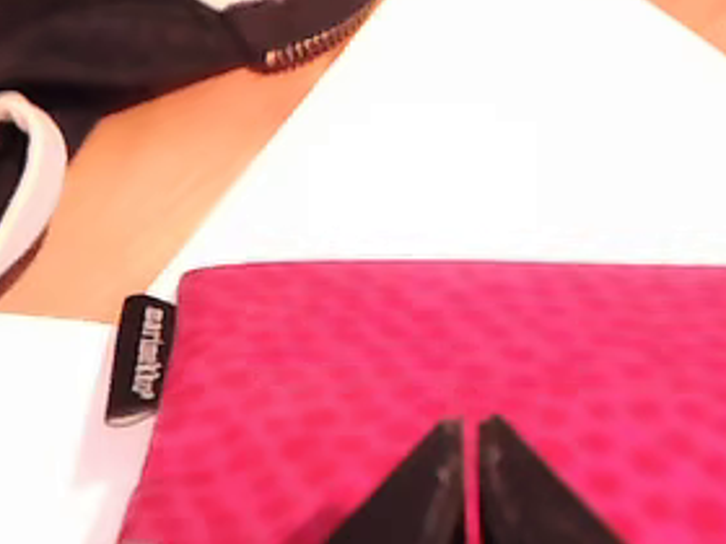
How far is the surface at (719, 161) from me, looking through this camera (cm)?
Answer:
approx. 30.1 centimetres
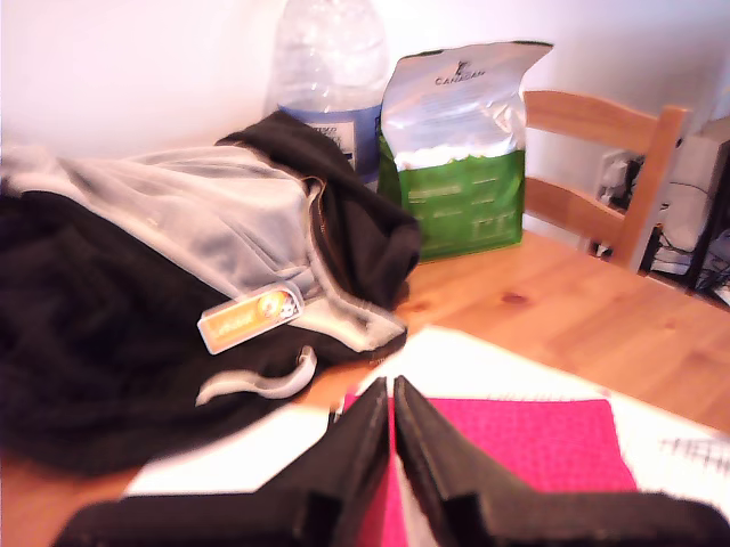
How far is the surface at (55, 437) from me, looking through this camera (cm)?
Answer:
approx. 38.2 centimetres
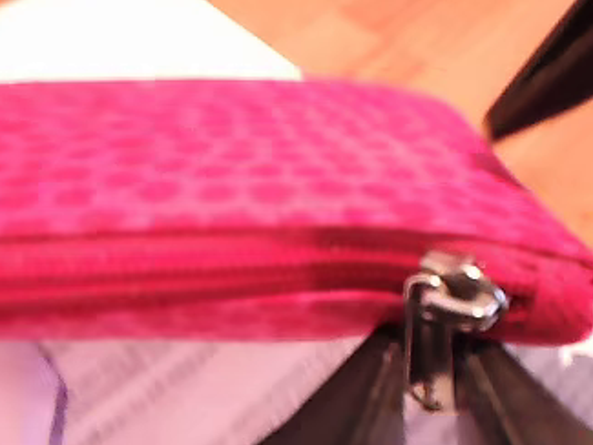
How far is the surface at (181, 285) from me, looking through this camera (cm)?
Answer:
approx. 11.3 centimetres
